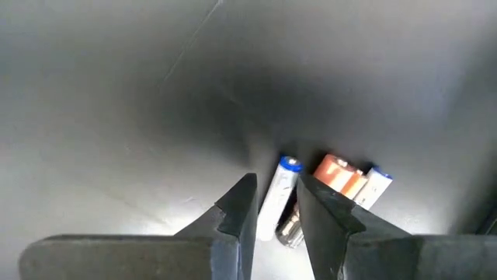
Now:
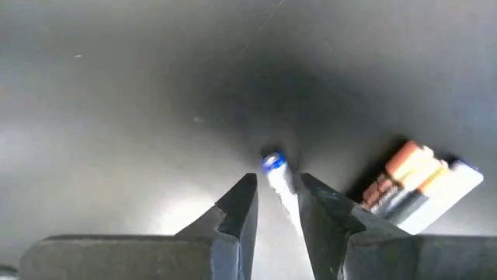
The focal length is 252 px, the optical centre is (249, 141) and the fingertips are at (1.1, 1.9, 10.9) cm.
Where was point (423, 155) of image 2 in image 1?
[339, 166]
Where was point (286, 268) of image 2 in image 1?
out of view
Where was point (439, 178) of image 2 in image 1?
[357, 185]
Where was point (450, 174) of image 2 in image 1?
[365, 181]
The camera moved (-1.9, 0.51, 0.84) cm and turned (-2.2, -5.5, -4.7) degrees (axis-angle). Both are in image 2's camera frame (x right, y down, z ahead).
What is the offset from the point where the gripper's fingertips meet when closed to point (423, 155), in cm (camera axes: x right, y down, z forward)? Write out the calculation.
Match in image 1: (339, 166)
Lens distortion: small
With the camera's turn undone = (339, 166) rotated by (2.2, 5.5, 4.7) degrees = (365, 166)
Parallax in x = 365 - 423 = -58 px
Pixels from centre = 365 - 249 = 116 px
Depth = (focal length * move right - pixels from centre * move ahead) / parallax = (252 * (-1.9) - 116 * 0.84) / (-58) = (-478.8 - 97.44) / (-58) = -576.24 / (-58) = 9.9 cm
Right of the camera = (x - centre x) * depth / focal length = (423 - 249) * 9.9 / 252 = 6.8 cm
Down from the camera = (y - centre y) * depth / focal length = (155 - 141) * 9.9 / 252 = 0.5 cm
Offset = (right, down, depth) - fingertips = (6.8, 0.5, 9.9) - (1.1, 1.9, 10.9) = (5.7, -1.4, -1.0) cm
If I closed now, would that point be between the fingertips? no
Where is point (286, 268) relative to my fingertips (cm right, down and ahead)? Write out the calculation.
Match in image 1: out of view, so can't triangulate
Depth: about 15.0 cm
Right of the camera = (x - centre x) * depth / focal length = (286 - 249) * 15.0 / 252 = 2.2 cm
Down from the camera = (y - centre y) * depth / focal length = (268 - 141) * 15.0 / 252 = 7.6 cm
Offset = (right, down, depth) - fingertips = (2.2, 7.6, 15.0) - (1.1, 1.9, 10.9) = (1.1, 5.7, 4.1) cm
If I closed now, would that point be between the fingertips? no
